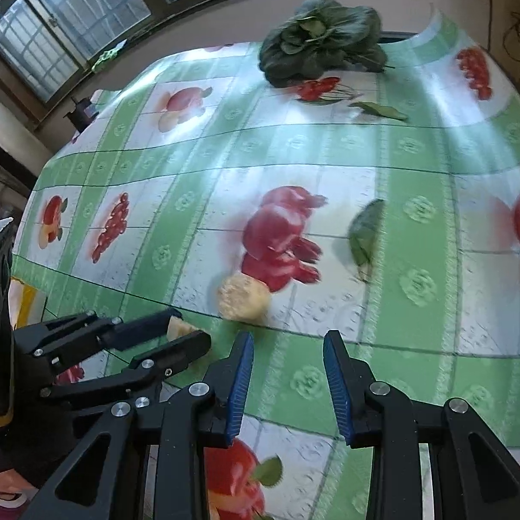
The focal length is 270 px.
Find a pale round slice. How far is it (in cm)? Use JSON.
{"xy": [244, 299], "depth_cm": 16.4}
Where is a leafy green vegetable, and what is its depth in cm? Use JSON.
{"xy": [373, 108], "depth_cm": 21.3}
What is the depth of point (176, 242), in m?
0.220
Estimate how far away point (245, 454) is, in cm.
14.0
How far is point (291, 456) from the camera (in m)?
0.133
